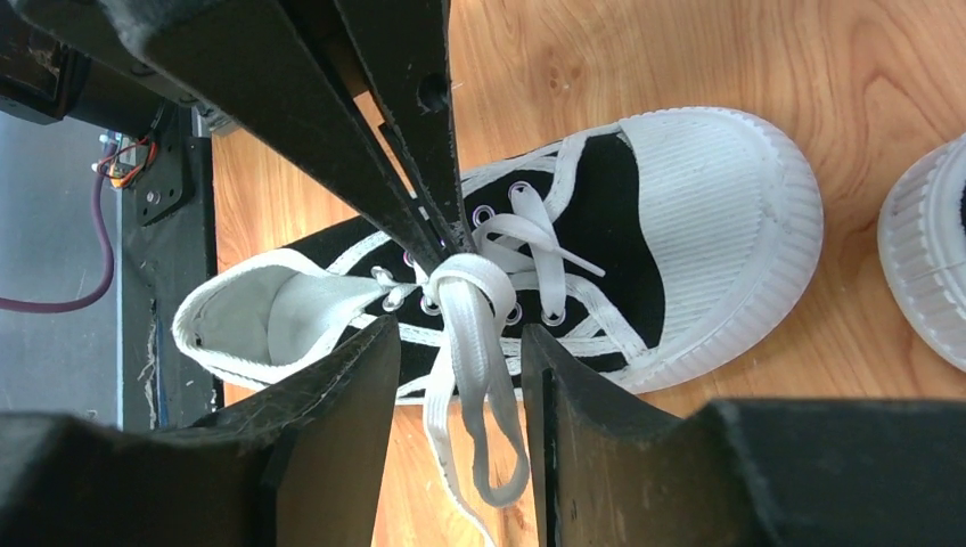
Query: Q: how far are the fingertips from the shoe at column 924, row 210?
(A) 2 cm (B) 6 cm (C) 12 cm (D) 3 cm
Result: (C)
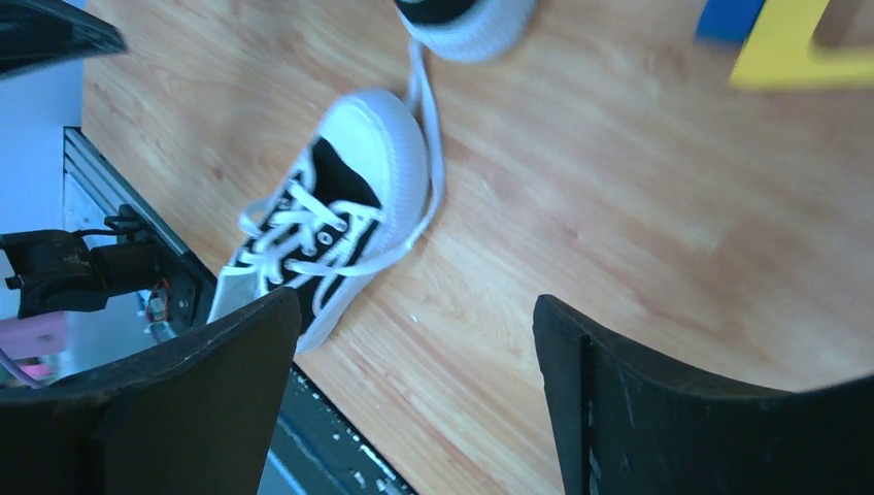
Query: Q: how far are the fingertips from the shoe at column 468, row 30?
(A) 16 cm (B) 10 cm
Result: (A)
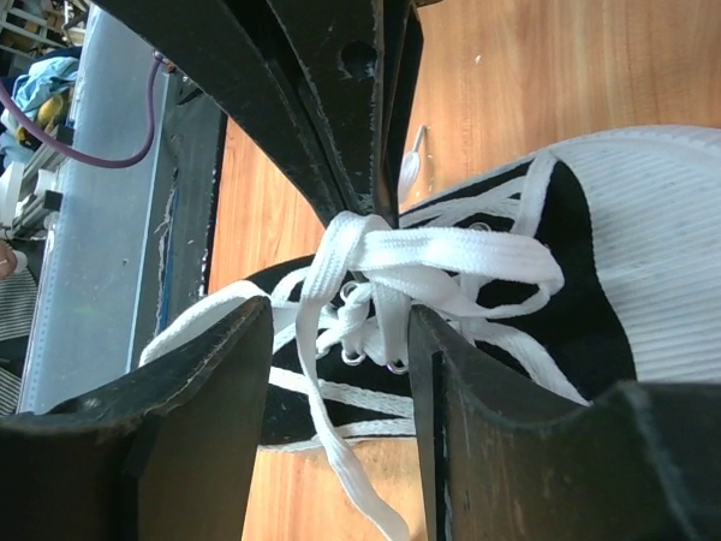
Query: Q: how far are the fingertips from the shoe at column 651, row 255?
(A) 5 cm (B) 8 cm (C) 15 cm (D) 27 cm
Result: (B)
